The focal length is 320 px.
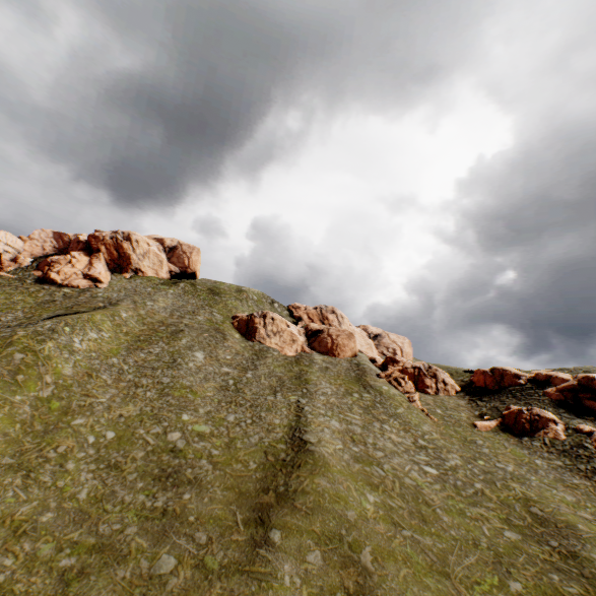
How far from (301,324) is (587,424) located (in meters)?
53.2

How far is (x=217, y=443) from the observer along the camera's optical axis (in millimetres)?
30274

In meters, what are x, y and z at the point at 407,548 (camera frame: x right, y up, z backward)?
(7.19, -16.66, -21.24)

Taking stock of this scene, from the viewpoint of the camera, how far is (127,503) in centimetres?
2243

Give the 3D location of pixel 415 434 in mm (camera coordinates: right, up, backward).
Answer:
(13520, -15898, -37584)

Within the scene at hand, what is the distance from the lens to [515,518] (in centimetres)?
2590

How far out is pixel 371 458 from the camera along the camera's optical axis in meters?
30.7

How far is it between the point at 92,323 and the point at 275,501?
121ft

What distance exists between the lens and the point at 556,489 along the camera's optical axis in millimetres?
29965

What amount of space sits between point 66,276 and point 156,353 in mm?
35751

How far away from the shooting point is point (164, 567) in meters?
18.0

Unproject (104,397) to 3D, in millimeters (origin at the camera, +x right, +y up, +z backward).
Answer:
(-20884, -10803, -33959)

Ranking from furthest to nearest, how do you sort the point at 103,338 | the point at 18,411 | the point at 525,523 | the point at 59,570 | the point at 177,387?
the point at 103,338, the point at 177,387, the point at 18,411, the point at 525,523, the point at 59,570

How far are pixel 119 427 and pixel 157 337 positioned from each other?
21.5 m

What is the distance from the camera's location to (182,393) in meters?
37.7

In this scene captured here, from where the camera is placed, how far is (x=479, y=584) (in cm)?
1965

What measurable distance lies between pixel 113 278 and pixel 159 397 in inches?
1797

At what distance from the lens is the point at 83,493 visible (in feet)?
74.2

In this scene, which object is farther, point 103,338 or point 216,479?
point 103,338

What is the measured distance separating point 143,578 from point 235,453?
39.8 ft

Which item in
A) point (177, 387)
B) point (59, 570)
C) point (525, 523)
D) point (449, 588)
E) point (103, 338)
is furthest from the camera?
point (103, 338)

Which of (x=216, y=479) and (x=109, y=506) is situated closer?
(x=109, y=506)

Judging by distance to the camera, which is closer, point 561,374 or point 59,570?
point 59,570
